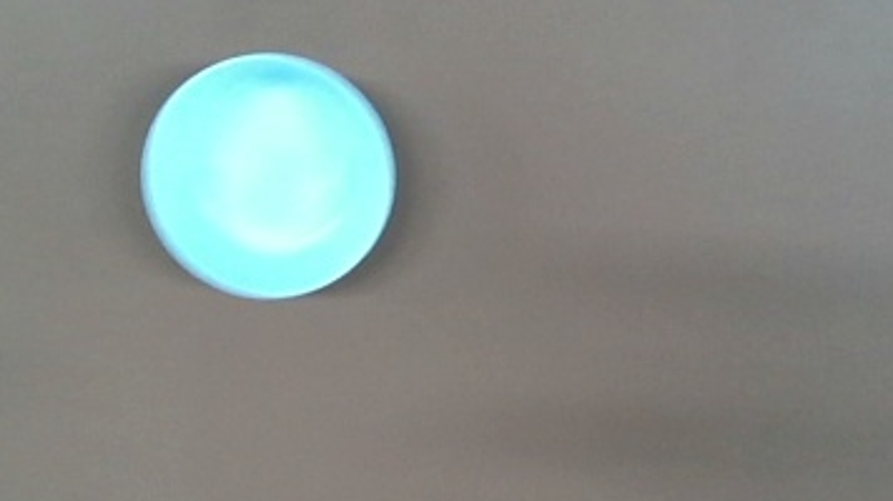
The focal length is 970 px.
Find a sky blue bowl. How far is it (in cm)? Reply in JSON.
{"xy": [267, 156], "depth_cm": 51.6}
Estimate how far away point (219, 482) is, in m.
0.569
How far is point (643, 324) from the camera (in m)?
0.555
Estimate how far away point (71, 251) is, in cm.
52.5
